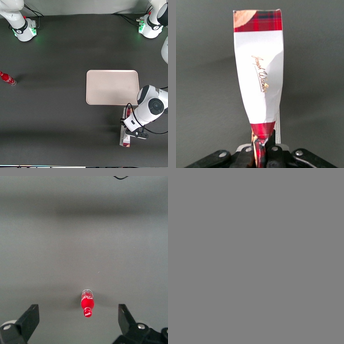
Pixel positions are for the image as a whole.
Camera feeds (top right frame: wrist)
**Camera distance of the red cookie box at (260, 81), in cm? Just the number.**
12.5

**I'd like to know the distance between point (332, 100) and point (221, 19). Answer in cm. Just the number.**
20.2

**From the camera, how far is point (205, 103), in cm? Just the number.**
21.0

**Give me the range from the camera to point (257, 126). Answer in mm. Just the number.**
124

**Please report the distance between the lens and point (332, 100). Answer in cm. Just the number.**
21.5

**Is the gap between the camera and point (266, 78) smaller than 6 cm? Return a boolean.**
false

